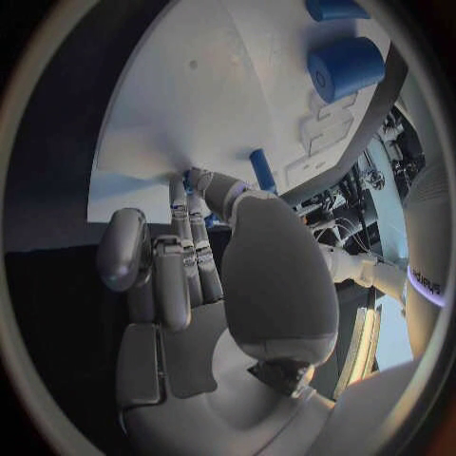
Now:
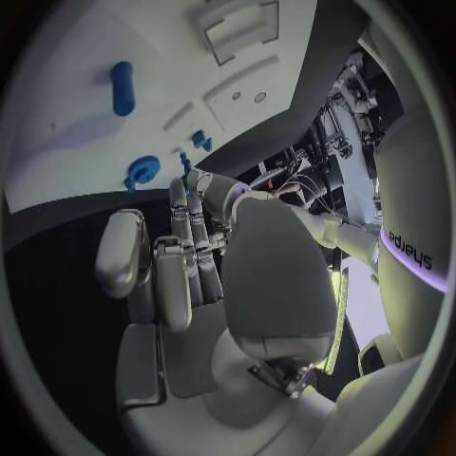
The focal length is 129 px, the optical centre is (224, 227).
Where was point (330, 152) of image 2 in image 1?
[363, 186]
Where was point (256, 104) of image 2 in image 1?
[316, 169]
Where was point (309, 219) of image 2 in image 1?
[346, 258]
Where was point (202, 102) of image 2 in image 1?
[284, 171]
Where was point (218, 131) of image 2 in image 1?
[283, 188]
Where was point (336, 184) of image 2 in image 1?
[371, 220]
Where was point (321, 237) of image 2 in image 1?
[358, 276]
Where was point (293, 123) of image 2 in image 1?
[335, 173]
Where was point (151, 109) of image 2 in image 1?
[252, 175]
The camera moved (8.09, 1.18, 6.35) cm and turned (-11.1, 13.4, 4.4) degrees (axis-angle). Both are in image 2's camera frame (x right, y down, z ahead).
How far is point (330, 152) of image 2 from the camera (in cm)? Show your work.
In image 1: (363, 186)
Lens distortion: too large to triangulate
Depth ~ 109.8 cm
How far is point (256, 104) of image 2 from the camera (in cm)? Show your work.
In image 1: (316, 169)
Lens distortion: too large to triangulate
Depth ~ 19.0 cm
